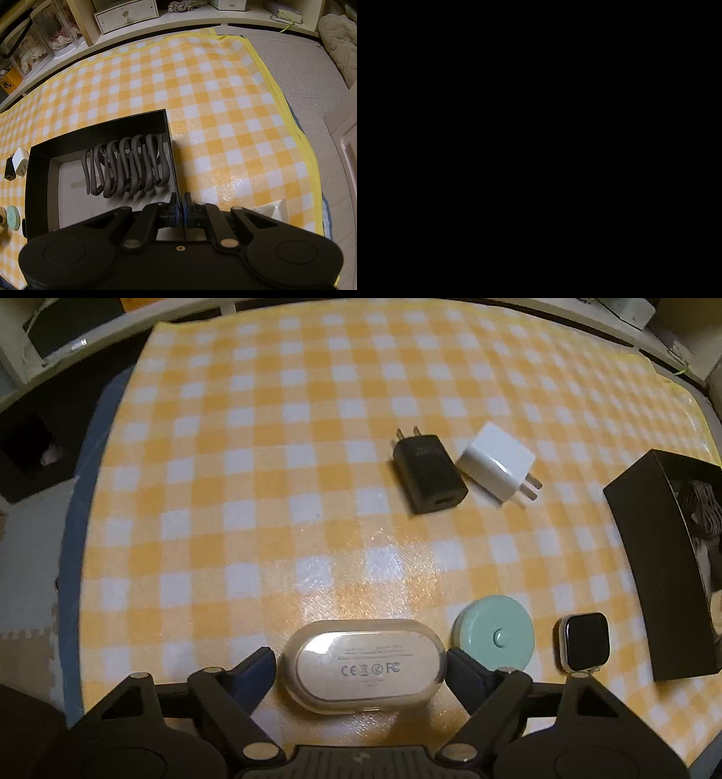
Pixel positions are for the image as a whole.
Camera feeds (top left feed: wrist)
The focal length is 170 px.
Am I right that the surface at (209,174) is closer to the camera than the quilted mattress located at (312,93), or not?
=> Yep
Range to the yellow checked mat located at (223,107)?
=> Its depth is about 21.7 centimetres.
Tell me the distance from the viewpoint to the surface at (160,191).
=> Approximately 19.0 centimetres.
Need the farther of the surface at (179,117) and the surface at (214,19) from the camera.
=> The surface at (214,19) lies farther out.
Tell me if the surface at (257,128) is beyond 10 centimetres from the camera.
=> Yep
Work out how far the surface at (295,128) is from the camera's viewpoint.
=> Its depth is about 18.6 centimetres.
